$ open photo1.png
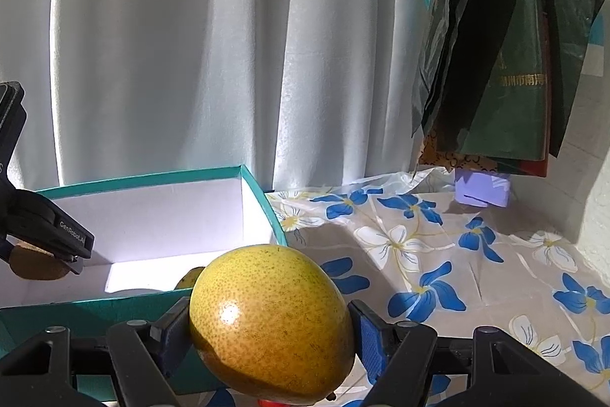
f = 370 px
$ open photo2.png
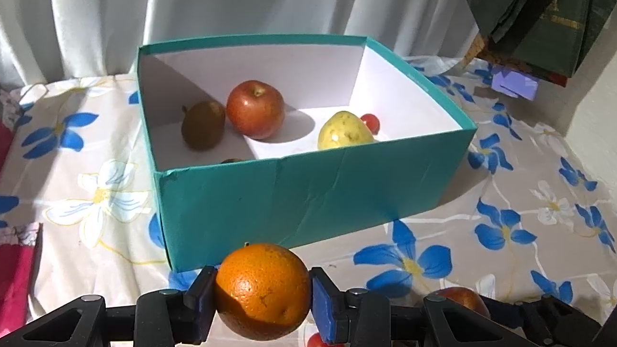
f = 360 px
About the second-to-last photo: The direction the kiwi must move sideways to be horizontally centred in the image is right.
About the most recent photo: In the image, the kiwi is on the left.
